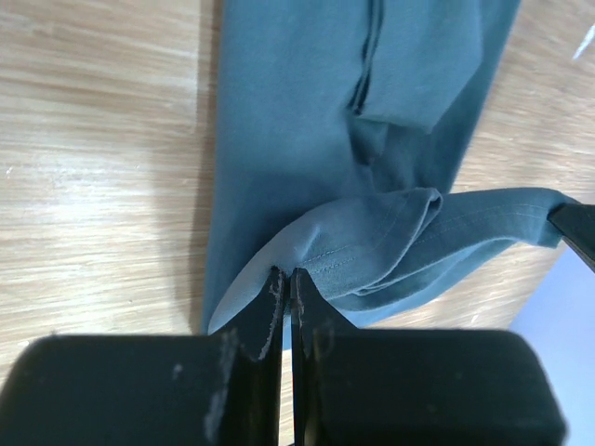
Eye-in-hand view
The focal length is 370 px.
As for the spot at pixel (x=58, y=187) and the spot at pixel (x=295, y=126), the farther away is the spot at pixel (x=295, y=126).
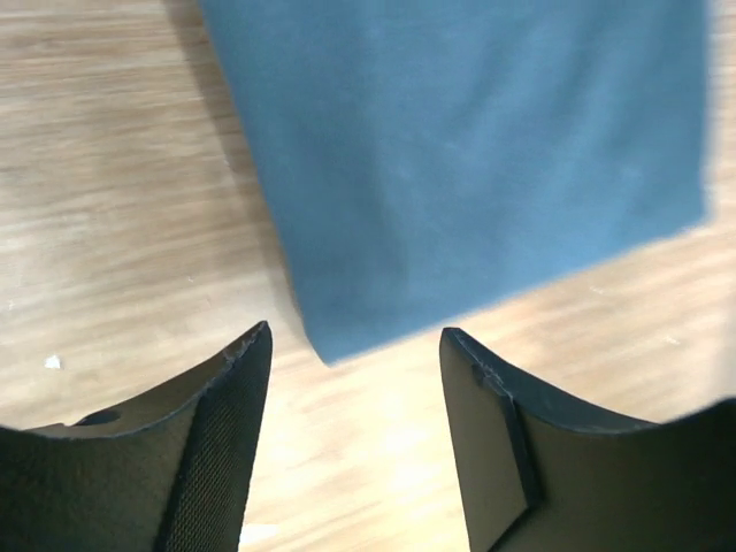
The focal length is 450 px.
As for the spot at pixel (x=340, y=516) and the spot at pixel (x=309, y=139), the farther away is the spot at pixel (x=340, y=516).
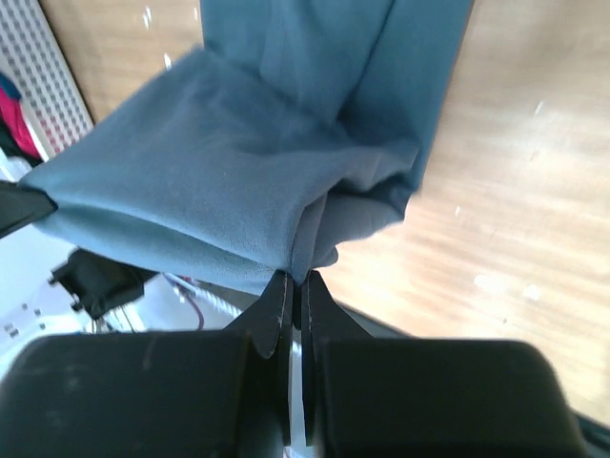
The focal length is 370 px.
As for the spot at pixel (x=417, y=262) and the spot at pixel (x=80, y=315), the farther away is the spot at pixel (x=80, y=315).
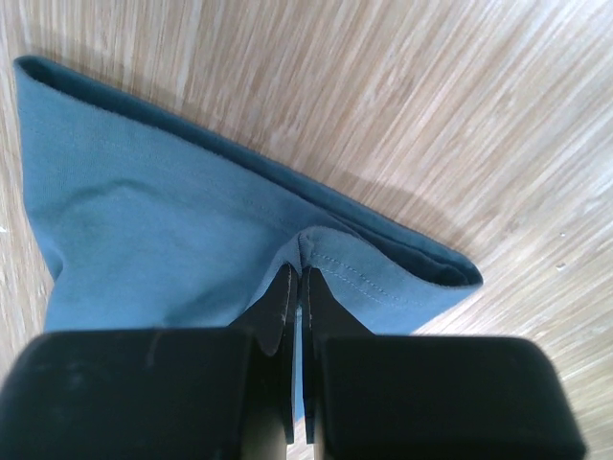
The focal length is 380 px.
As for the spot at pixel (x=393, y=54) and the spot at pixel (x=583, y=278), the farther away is the spot at pixel (x=583, y=278).
